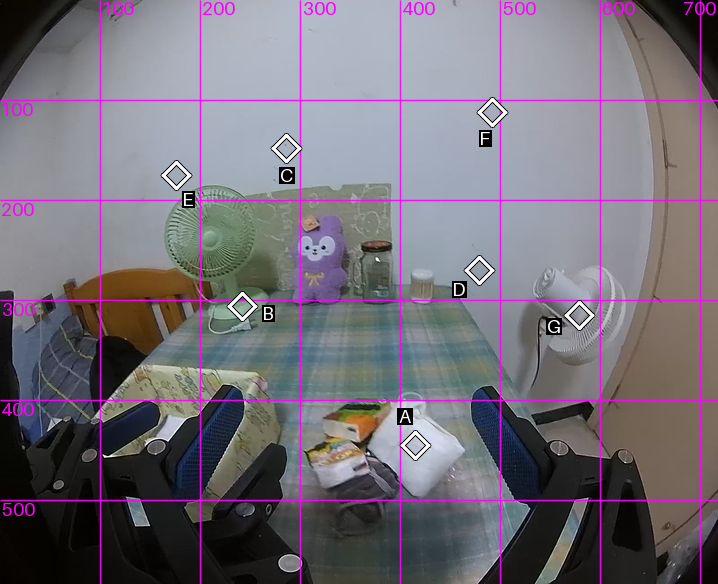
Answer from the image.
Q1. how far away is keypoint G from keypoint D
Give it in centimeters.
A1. 31.7 centimeters

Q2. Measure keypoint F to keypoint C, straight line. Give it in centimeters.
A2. 56.0 centimeters

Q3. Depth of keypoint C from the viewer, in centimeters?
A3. 61.1 centimeters

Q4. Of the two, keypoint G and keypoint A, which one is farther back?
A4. Keypoint G

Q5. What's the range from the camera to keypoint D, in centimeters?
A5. 72.7 centimeters

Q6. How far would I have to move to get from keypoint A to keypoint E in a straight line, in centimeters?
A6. 89.5 centimeters

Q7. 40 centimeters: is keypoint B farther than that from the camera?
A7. Yep

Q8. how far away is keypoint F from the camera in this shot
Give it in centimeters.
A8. 53.1 centimeters

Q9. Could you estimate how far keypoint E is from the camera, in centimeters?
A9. 63.1 centimeters

